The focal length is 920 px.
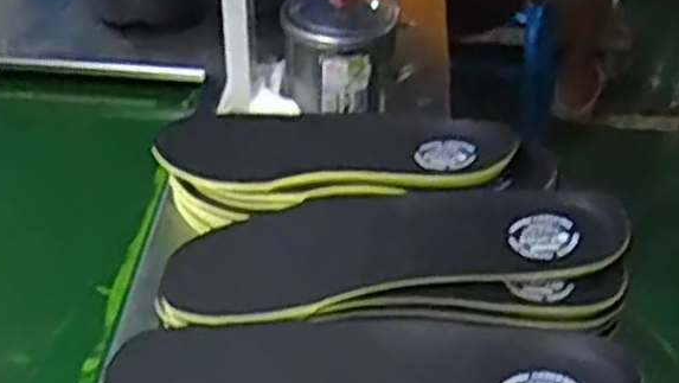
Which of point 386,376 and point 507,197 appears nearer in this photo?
point 386,376

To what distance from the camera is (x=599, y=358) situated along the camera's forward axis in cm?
46.8

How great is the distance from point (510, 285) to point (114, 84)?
1.602 ft

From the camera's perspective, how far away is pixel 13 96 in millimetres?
871

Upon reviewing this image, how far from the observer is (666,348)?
1.444 metres

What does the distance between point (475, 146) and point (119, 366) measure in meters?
0.275

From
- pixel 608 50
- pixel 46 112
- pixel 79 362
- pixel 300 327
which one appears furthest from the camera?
pixel 608 50

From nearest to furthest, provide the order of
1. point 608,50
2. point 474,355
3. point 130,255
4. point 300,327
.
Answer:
1. point 474,355
2. point 300,327
3. point 130,255
4. point 608,50

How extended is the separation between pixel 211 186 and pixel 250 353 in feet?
0.506

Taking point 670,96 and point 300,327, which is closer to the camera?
point 300,327

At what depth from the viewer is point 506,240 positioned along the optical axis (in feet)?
1.882

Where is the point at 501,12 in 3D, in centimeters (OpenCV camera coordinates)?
(30.2, -33.2, 171.3)

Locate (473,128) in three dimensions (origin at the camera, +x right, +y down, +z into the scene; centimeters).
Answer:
(9.3, -4.4, 64.1)

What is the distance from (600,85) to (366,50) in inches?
56.05

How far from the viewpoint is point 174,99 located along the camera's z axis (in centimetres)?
88.7

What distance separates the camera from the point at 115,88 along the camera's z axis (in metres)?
0.884

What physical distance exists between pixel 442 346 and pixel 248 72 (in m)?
0.381

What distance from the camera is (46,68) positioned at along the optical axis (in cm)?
87.1

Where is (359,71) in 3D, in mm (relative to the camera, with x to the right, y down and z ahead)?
(16, -98, 752)

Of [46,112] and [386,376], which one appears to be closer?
[386,376]

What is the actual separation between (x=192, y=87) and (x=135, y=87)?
5.4 cm

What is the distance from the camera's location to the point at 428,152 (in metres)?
0.636

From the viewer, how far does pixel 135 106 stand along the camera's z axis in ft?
2.909
